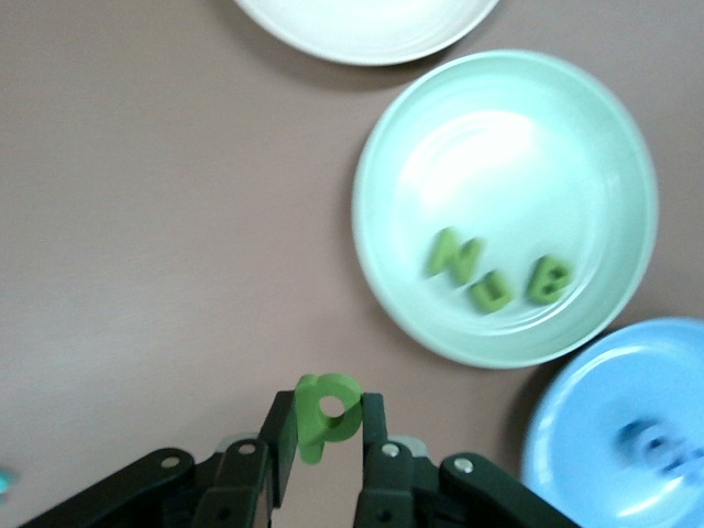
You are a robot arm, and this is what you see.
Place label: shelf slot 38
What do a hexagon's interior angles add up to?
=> The interior angles of a hexagon add up to 720 degrees.
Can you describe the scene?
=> A black gripper is holding a green letter above a plain greyish surface. Three plates sit along the top and right, with more green letters on the pale green one and blue pieces on the blue one. A bit of something teal shows at the left edge.
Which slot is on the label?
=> Slot 38
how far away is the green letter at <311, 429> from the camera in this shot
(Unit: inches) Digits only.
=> 6.1
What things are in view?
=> There are white, pale green and blue plates, some green letters, blue pieces, a bit of something teal and a black gripper.
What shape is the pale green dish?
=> It is round, with a raised rim.
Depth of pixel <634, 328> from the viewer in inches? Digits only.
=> 11.1
